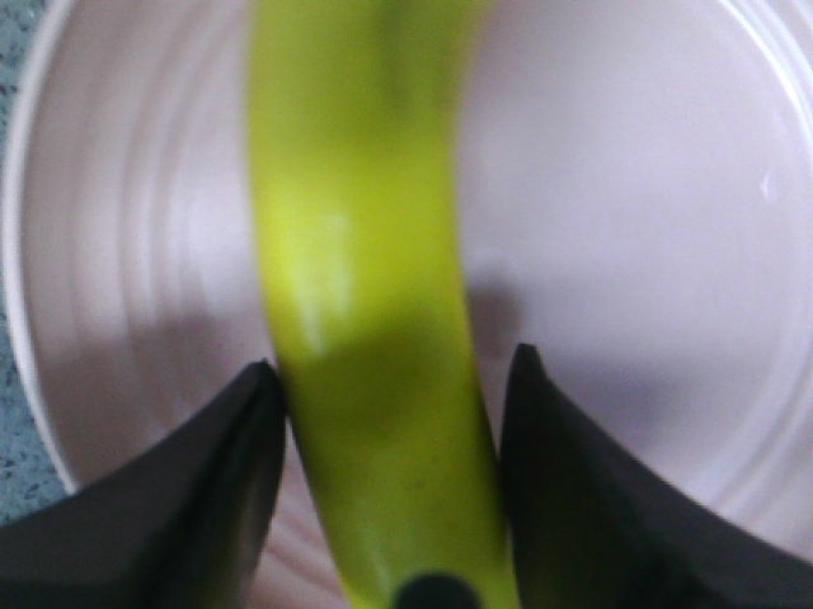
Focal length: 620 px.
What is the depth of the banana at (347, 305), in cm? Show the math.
Physical size ~ 3.5 cm
Endpoints: (267, 310), (464, 300)
Size in pixels = sqrt((464 - 267)**2 + (310 - 300)**2) = 197 px
Depth = focal length * physical size / size in pixels = 620 * 3.5 / 197 = 11.0 cm
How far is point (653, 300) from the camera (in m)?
0.144
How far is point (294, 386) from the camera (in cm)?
10.9
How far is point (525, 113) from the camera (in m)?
0.139
